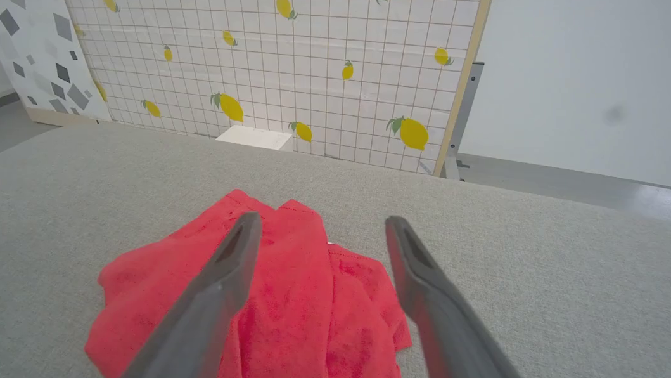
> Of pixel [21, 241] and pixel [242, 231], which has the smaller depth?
pixel [242, 231]
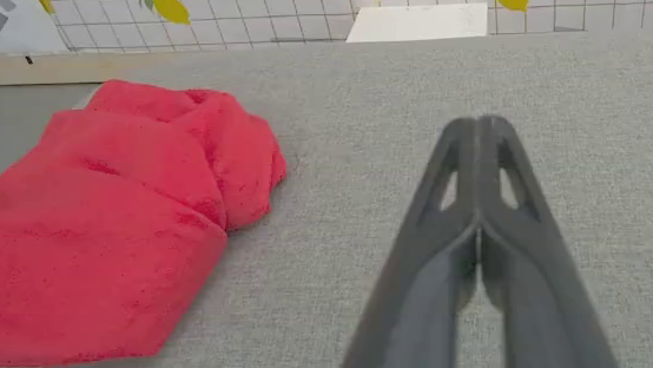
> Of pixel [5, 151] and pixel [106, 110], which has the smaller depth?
pixel [106, 110]
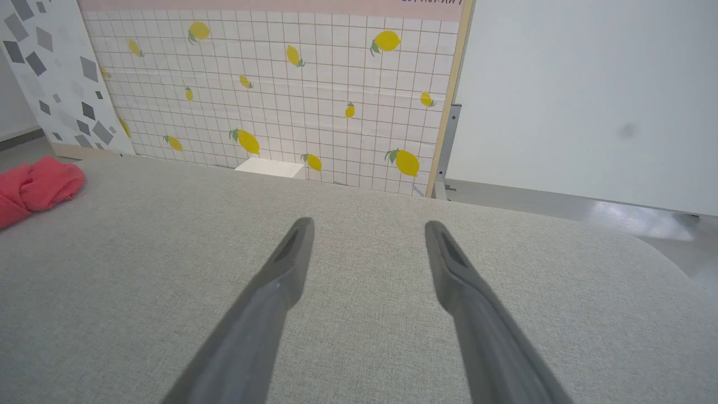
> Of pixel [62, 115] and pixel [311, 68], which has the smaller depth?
pixel [311, 68]
